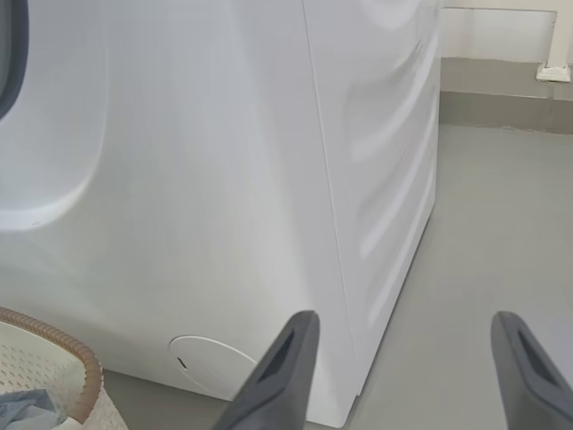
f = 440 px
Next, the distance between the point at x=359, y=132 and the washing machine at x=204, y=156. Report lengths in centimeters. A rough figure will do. 11 centimeters
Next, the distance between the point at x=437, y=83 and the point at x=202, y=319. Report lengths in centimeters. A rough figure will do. 38 centimeters
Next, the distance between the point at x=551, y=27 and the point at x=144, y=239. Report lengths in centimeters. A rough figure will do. 87 centimeters
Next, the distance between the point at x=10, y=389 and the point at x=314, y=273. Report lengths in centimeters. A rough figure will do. 41 centimeters
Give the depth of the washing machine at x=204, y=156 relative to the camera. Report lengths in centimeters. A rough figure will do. 24 centimeters
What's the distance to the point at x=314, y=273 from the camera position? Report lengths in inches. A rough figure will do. 11 inches
